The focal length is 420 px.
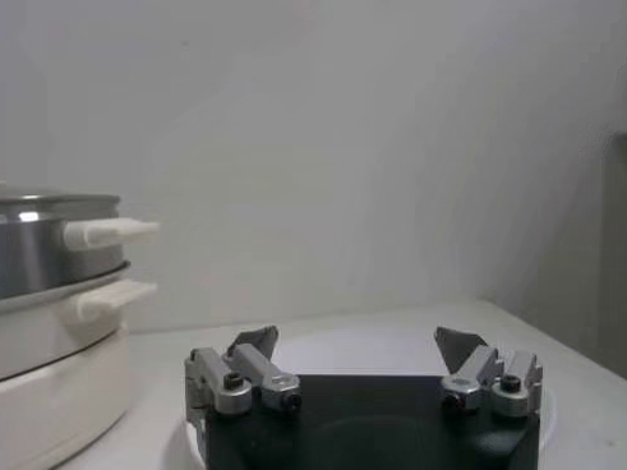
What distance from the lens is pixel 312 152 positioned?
0.695 meters

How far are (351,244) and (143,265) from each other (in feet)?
1.136

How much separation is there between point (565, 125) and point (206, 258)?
0.660 m

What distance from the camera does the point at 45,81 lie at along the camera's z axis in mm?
680

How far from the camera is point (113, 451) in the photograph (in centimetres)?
37.3

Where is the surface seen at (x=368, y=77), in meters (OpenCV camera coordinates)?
(0.092, -0.261, 0.687)

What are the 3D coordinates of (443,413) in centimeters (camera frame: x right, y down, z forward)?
(4.5, 6.1, 14.0)

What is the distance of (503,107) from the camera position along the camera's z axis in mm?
699

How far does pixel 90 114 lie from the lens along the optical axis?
685 mm

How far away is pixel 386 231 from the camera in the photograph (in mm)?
710

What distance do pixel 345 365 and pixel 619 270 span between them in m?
0.583

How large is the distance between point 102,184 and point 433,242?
55.6cm

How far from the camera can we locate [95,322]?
0.369m

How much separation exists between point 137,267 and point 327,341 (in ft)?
1.150

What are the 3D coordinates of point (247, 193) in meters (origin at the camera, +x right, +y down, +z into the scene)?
(-0.108, -0.068, 0.697)

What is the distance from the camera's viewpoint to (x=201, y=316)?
0.712 meters

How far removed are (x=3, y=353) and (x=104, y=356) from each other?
83mm

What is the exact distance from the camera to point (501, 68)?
0.693 m
